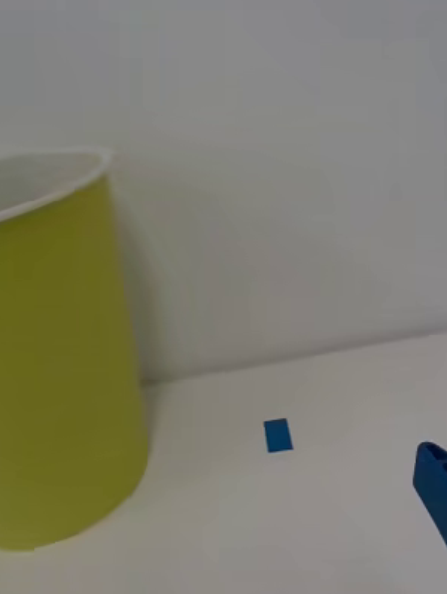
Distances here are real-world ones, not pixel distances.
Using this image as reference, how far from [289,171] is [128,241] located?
14.5cm

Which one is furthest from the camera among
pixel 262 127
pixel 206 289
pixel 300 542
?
pixel 206 289

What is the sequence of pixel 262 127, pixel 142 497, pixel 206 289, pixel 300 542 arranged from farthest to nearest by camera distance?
1. pixel 206 289
2. pixel 262 127
3. pixel 142 497
4. pixel 300 542

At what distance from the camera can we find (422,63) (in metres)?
0.451

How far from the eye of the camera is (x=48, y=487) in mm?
368

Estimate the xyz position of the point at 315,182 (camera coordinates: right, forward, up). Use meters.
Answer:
(0.075, 0.486, 0.094)

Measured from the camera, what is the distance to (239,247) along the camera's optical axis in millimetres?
505

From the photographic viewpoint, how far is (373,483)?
39.9 cm

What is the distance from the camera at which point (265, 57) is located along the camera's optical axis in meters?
0.438

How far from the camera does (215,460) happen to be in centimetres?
44.2

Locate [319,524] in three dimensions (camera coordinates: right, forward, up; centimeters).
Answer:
(6.1, 37.3, -14.5)

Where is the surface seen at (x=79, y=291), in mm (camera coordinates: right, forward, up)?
(-83, 336, 4)

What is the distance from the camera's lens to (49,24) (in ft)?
1.359

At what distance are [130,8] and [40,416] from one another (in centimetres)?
28.9

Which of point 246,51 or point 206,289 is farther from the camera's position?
point 206,289

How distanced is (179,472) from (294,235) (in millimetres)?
217

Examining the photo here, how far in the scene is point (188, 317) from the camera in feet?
1.740

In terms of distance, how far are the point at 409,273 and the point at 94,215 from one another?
0.310m

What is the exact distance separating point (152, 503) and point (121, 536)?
0.033 meters

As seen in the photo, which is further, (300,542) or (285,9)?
(285,9)

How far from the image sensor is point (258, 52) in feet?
1.429

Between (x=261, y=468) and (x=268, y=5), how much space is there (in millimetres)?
335
